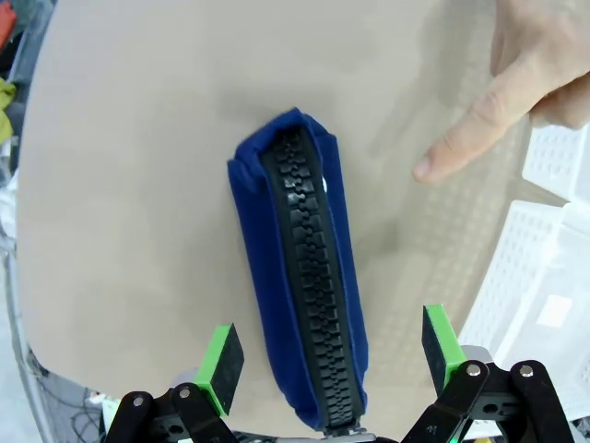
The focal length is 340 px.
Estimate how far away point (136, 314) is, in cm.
26.0
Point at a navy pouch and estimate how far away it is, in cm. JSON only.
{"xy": [286, 174], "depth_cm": 15.4}
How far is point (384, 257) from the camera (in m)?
0.260
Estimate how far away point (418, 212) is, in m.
0.253
